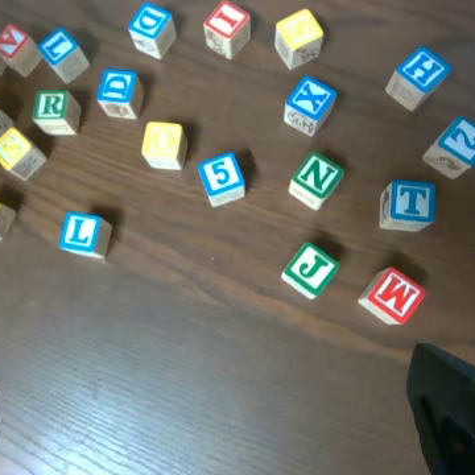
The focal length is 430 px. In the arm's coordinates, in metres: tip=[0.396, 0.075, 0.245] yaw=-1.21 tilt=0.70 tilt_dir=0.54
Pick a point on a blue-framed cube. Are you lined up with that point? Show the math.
Blue-framed cube: pixel (312, 99)
Where the gripper would land if lowered straight down: (235, 362)
Error right in the picture: about 0.066 m
Error up in the picture: about 0.203 m
Picture right, in the arm's axes = (cos(yaw), sin(yaw)) = (cos(-1.21), sin(-1.21)) = (0.353, -0.936)
Picture up, in the arm's axes = (-sin(yaw), cos(yaw)) = (0.936, 0.353)
Move = error right * picture right + error up * picture up = 0.066 * (0.353, -0.936) + 0.203 * (0.936, 0.353) = (0.213, 0.010) m
Target = tip + move = (0.396, 0.075) + (0.213, 0.010) = (0.609, 0.085) m
Length of the move = sqrt(0.213^2 + 0.010^2) = 0.213 m
Lined up (within 0.02 m)? 0.213 >= 0.02, so no
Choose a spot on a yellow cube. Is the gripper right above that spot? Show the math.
Yellow cube: pixel (164, 140)
Where the gripper would land if lowered straight down: (235, 362)
Error right in the picture: about -0.055 m
Error up in the picture: about 0.176 m
Picture right, in the arm's axes = (cos(yaw), sin(yaw)) = (cos(-1.21), sin(-1.21)) = (0.353, -0.936)
Picture up, in the arm's axes = (-sin(yaw), cos(yaw)) = (0.936, 0.353)
Move = error right * picture right + error up * picture up = -0.055 * (0.353, -0.936) + 0.176 * (0.936, 0.353) = (0.145, 0.114) m
Target = tip + move = (0.396, 0.075) + (0.145, 0.114) = (0.541, 0.189) m
Length of the move = sqrt(0.145^2 + 0.114^2) = 0.184 m
Lined up (within 0.02 m)? 0.184 >= 0.02, so no
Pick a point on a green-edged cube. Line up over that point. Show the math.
Green-edged cube: pixel (312, 269)
Where the gripper would land if lowered straight down: (235, 362)
Error right in the picture: about 0.058 m
Error up in the picture: about 0.067 m
Picture right, in the arm's axes = (cos(yaw), sin(yaw)) = (cos(-1.21), sin(-1.21)) = (0.353, -0.936)
Picture up, in the arm's axes = (-sin(yaw), cos(yaw)) = (0.936, 0.353)
Move = error right * picture right + error up * picture up = 0.058 * (0.353, -0.936) + 0.067 * (0.936, 0.353) = (0.083, -0.031) m
Target = tip + move = (0.396, 0.075) + (0.083, -0.031) = (0.479, 0.044) m
Length of the move = sqrt(0.083^2 + (-0.031)^2) = 0.089 m
Lined up already (within 0.02 m)? 0.089 >= 0.02, so no
